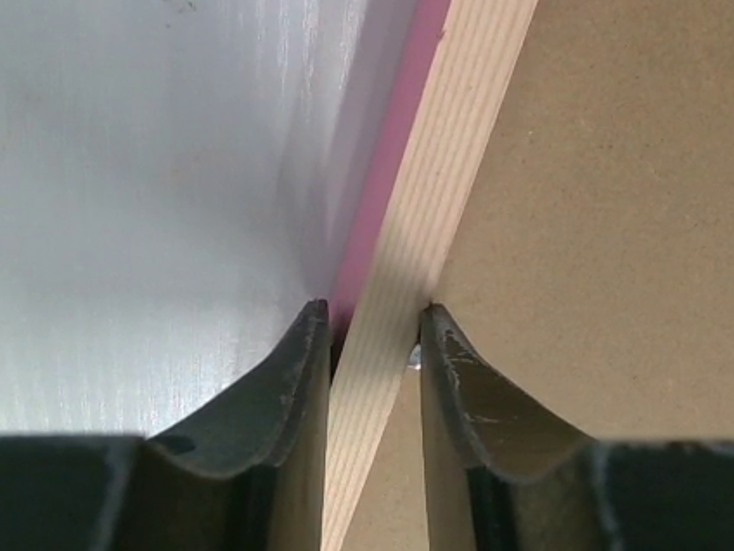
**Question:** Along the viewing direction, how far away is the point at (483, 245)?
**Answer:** approx. 15.3cm

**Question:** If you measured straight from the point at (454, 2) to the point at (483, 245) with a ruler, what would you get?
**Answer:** approx. 5.6cm

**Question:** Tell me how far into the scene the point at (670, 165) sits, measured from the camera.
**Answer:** approx. 15.1cm

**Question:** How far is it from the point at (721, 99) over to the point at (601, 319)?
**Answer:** approx. 5.9cm

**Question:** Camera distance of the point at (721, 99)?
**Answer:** approx. 14.5cm

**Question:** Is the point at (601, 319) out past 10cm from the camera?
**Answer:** yep

